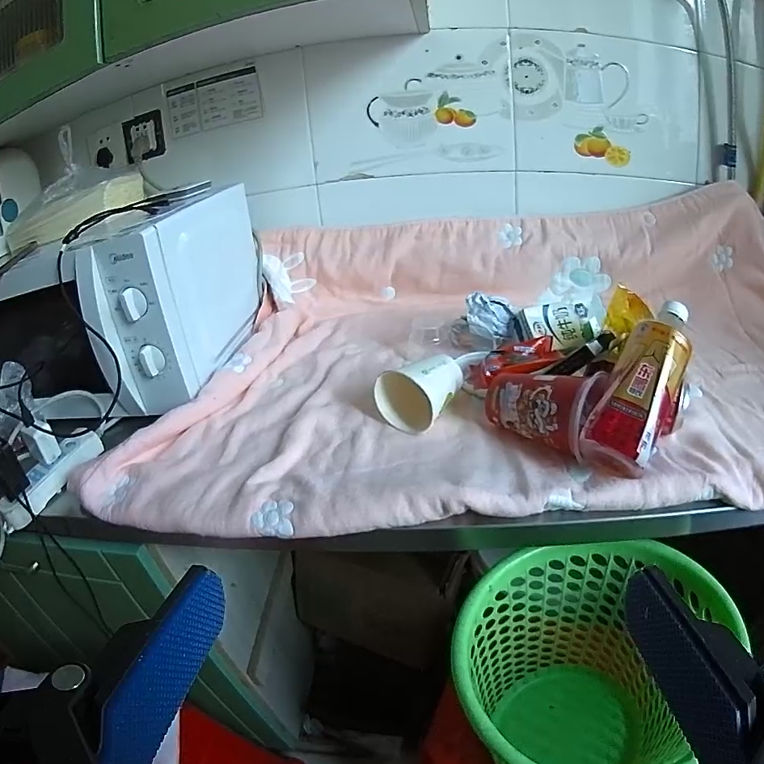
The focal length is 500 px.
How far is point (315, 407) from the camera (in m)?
0.571
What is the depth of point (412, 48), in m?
0.604
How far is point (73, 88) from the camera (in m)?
0.397
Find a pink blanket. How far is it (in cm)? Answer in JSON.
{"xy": [283, 445], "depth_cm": 50.9}
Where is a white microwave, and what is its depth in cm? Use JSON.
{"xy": [170, 289], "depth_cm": 50.3}
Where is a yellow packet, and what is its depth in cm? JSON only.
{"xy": [624, 310], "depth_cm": 52.7}
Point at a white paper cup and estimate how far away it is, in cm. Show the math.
Location: (413, 394)
Edge pixels: (379, 410), (461, 383)
Size in the image = √((461 - 379)² + (410 - 383)²) = 86 px
Actual size ≈ 9.4 cm
Distance = focal length × actual size / size in the image = 500 × 9.4 / 86 = 54.7 cm
